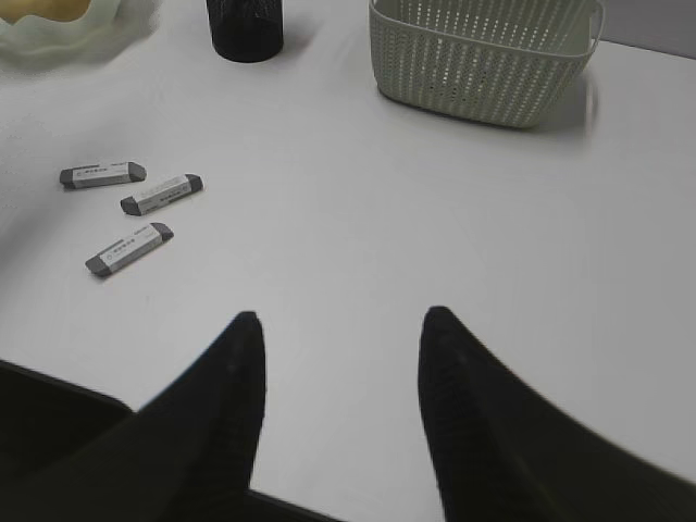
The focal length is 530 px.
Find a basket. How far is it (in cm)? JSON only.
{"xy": [484, 60], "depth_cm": 46.2}
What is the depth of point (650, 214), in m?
0.46
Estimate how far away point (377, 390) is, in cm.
34.9
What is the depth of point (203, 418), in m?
0.08
